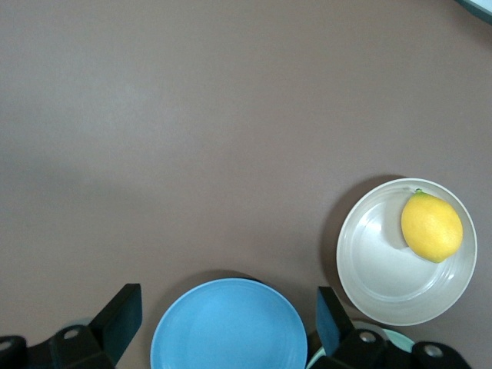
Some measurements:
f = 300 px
Question: How far is it, along the gripper's heading, from the fingertips to the plate seen at (395, 286)? Reply in plain English.
Answer: The approach-axis offset between the TCP and the plate seen at (395, 286) is 237 millimetres.

Question: What is the fingertip distance to the lemon seen at (431, 223)? Reply in plain English.
Answer: Distance from the fingertips to the lemon seen at (431, 223): 317 millimetres.

Question: How big is the sideways gap from the hand to the plate seen at (395, 286), and which way? Reply in plain English.
Answer: With respect to the gripper tips, the lateral displacement of the plate seen at (395, 286) is 213 millimetres to the right.

